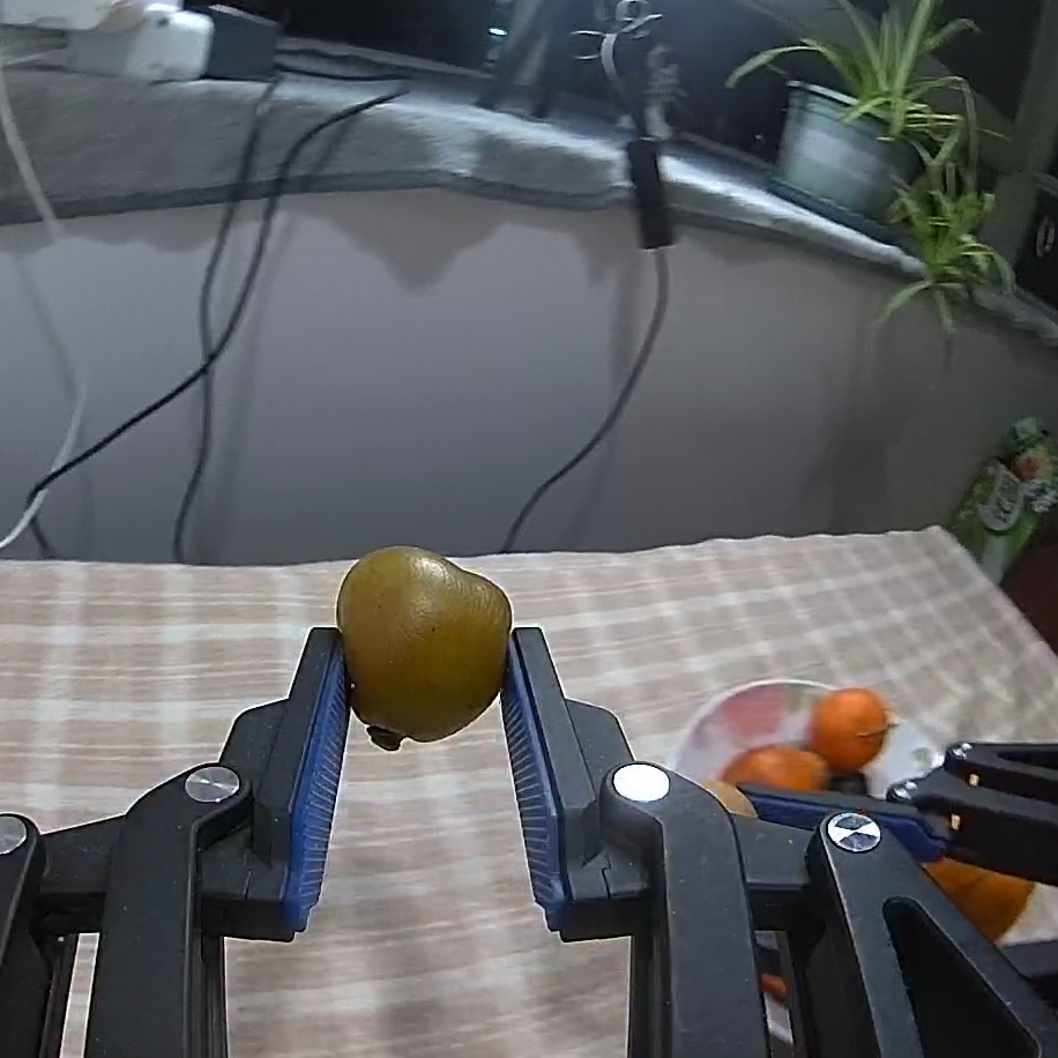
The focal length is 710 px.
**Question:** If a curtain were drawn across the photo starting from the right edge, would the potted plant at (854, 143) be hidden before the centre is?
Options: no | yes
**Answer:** yes

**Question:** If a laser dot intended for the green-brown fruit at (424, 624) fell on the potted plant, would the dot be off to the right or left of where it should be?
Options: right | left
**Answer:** right

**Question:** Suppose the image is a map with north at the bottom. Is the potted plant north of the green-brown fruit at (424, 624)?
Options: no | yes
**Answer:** no

